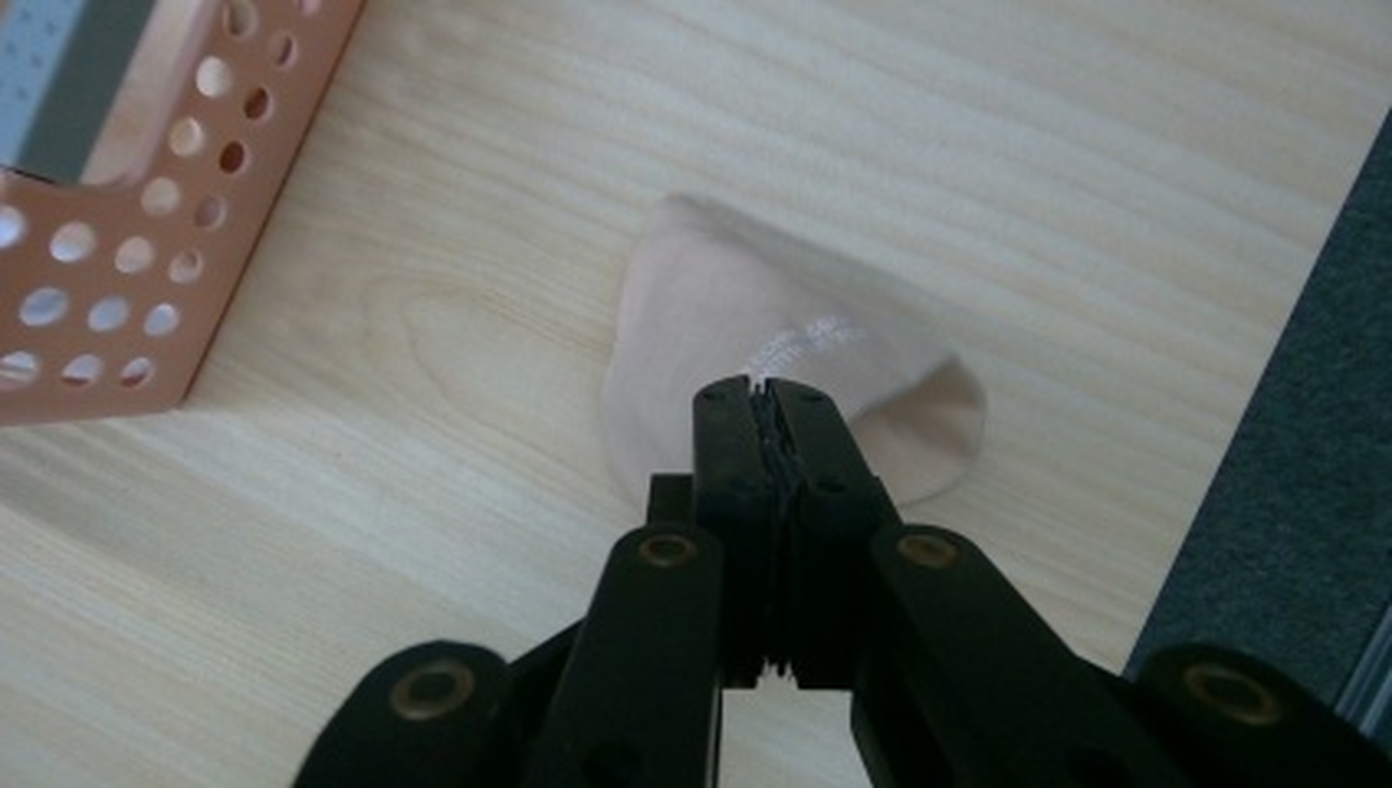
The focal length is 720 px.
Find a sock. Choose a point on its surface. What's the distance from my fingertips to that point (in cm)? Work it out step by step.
Where the fingertips would meet: at (751, 435), depth ≈ 11.2 cm
Sock: at (740, 329), depth ≈ 18.5 cm
Ahead = object depth - fingertip depth = 18.5 - 11.2 = 7.3 cm
Right of the fingertips ≈ 0.3 cm
Down from the fingertips ≈ -2.3 cm
Distance = √(ahead² + right² + down²) = √(7.3² + 0.3² + (-2.3)²) = 7.7 cm
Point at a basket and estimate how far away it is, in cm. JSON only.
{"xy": [149, 211], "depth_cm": 16.0}
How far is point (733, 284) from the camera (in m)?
0.186
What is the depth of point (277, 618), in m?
0.200
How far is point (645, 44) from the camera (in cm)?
19.3
